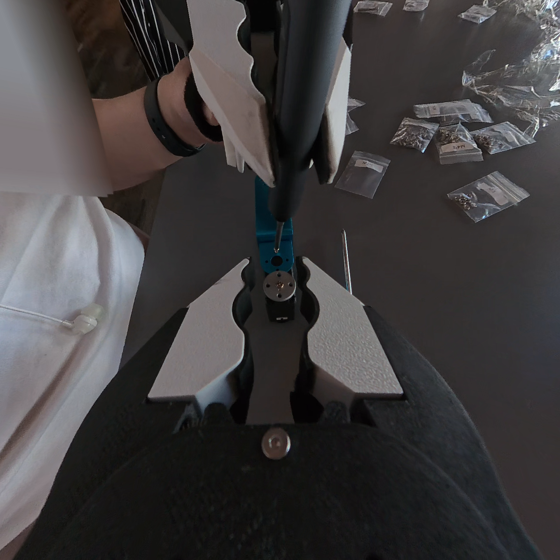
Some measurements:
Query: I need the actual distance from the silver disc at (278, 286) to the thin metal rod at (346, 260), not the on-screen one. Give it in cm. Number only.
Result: 8.5
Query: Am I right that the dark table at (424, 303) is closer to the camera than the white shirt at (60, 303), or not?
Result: No
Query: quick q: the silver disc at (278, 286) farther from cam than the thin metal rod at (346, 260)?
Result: No
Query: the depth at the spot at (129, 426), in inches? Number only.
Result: 2.2
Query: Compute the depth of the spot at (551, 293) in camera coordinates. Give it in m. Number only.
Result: 0.188
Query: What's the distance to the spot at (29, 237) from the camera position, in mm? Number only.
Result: 150
